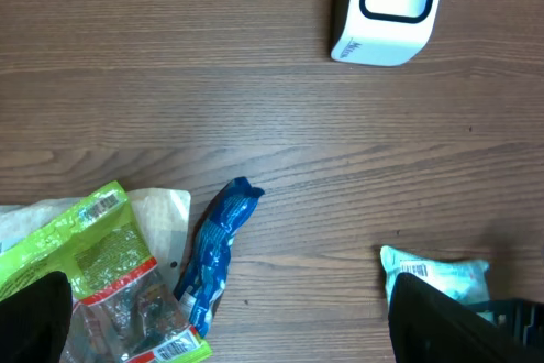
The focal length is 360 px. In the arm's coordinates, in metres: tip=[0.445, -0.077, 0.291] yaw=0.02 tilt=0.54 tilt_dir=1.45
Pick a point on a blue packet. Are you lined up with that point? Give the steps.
Blue packet: at (203, 282)
Going straight down, the gripper lands at: (200, 217)
Offset right in the image ~ 0.003 m
Offset up in the image ~ -0.060 m
Image right, in the arm's axes = (cos(yaw), sin(yaw)) = (cos(0.02), sin(0.02)) = (1.000, 0.020)
Image up, in the arm's axes = (-sin(yaw), cos(yaw)) = (-0.020, 1.000)
Move = offset right * image right + offset up * image up = 0.003 * (1.000, 0.020) + (-0.060) * (-0.020, 1.000) = (0.004, -0.060) m
Goal = tip + move = (0.445, -0.077) + (0.004, -0.060) = (0.449, -0.137) m
Distance to move = sqrt(0.004**2 + (-0.060)**2) = 0.060 m
Lined up (within 0.02 m)? 0.060 >= 0.02, so no
